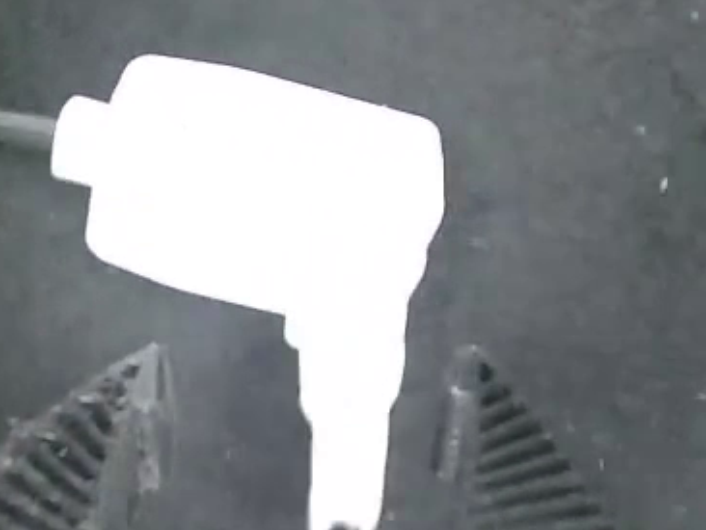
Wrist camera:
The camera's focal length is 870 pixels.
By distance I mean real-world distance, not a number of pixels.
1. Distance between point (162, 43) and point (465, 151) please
Roughly 5.2 centimetres
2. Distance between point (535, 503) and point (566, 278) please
Roughly 6.8 centimetres
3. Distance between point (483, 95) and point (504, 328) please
Roughly 4.3 centimetres
